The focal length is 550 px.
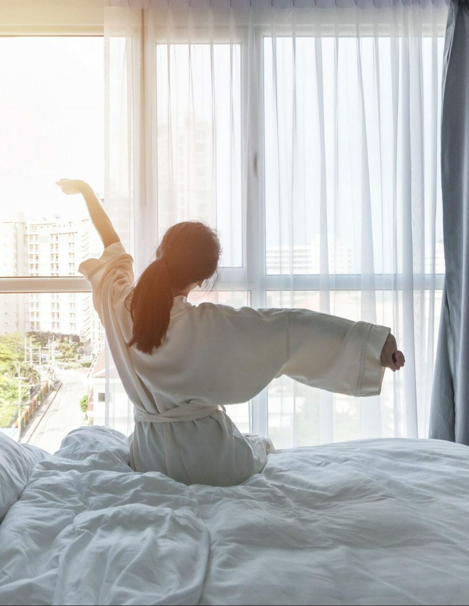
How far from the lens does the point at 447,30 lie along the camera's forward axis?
249 cm

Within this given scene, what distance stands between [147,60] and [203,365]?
1705 mm

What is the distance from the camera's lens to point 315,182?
253 centimetres

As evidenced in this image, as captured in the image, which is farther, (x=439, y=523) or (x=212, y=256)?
(x=212, y=256)

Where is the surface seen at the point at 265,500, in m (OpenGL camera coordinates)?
(0.07, -0.43, -1.19)

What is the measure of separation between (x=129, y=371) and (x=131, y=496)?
391mm

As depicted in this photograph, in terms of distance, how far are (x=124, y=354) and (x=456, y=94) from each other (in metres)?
1.98

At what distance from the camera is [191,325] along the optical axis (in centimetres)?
135

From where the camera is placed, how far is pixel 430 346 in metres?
2.56

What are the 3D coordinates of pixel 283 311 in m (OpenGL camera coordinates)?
(0.12, -0.02, -1.35)

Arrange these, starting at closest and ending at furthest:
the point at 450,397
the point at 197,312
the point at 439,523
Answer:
the point at 439,523 → the point at 197,312 → the point at 450,397

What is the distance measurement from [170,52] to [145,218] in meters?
0.74

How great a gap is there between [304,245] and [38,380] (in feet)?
4.96

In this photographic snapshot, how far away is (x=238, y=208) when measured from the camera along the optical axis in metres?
2.52

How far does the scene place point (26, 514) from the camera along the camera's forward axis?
41.9 inches

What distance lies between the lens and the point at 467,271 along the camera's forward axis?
242cm

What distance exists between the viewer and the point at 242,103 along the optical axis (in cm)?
251

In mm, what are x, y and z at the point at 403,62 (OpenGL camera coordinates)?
(767, 1090, -2504)

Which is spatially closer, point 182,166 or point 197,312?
point 197,312

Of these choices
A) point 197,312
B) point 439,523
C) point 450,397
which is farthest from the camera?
point 450,397

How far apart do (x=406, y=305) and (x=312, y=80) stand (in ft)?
3.63

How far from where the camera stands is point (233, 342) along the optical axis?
1333mm
